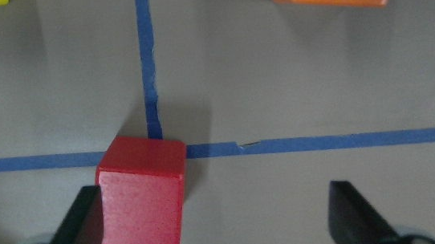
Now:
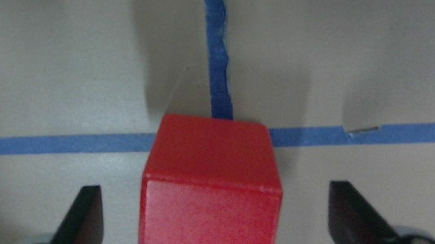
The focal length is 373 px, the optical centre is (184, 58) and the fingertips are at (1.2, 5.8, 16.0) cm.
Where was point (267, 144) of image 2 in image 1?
[183, 152]
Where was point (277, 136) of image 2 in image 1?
[193, 150]
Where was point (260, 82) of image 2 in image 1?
[179, 112]
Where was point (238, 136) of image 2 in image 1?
[164, 148]
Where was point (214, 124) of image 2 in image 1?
[149, 142]
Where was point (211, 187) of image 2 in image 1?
[141, 176]
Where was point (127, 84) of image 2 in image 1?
[89, 116]
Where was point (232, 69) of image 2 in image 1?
[160, 104]
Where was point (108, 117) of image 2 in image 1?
[76, 140]
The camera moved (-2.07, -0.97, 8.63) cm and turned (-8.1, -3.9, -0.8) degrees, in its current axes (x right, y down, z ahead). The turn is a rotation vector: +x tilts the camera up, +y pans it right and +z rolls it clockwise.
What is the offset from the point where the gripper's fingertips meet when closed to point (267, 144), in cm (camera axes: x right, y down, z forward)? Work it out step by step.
Match in image 1: (183, 152)
Lens distortion: small
Corrected for the turn = (183, 152) rotated by (8.1, 3.9, 0.8) degrees = (207, 98)
Parallax in x = 207 - 267 = -60 px
Pixels from centre = 207 - 184 = 23 px
Depth = (focal length * move right - pixels from centre * move ahead) / parallax = (373 * (-2.07) - 23 * 8.63) / (-60) = (-772.11 - 198.49) / (-60) = -970.6 / (-60) = 16.2 cm
Right of the camera = (x - centre x) * depth / focal length = (267 - 184) * 16.2 / 373 = 3.6 cm
Down from the camera = (y - centre y) * depth / focal length = (144 - 58) * 16.2 / 373 = 3.7 cm
From the fingertips = (right, down, depth) - fingertips = (3.6, 3.7, 16.2) - (1.2, 5.8, 16.0) = (2.4, -2.1, 0.2) cm
Between the fingers? no
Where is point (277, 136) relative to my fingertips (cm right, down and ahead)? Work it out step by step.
Match in image 1: (193, 150)
Lens distortion: small
Corrected for the turn = (193, 150) rotated by (8.1, 3.9, 0.8) degrees = (217, 96)
Parallax in x = 217 - 277 = -60 px
Pixels from centre = 217 - 184 = 33 px
Depth = (focal length * move right - pixels from centre * move ahead) / parallax = (373 * (-2.07) - 33 * 8.63) / (-60) = (-772.11 - 284.79) / (-60) = -1056.9 / (-60) = 17.6 cm
Right of the camera = (x - centre x) * depth / focal length = (277 - 184) * 17.6 / 373 = 4.4 cm
Down from the camera = (y - centre y) * depth / focal length = (136 - 58) * 17.6 / 373 = 3.7 cm
From the fingertips = (right, down, depth) - fingertips = (4.4, 3.7, 17.6) - (1.2, 5.8, 16.0) = (3.2, -2.1, 1.6) cm
Between the fingers? no
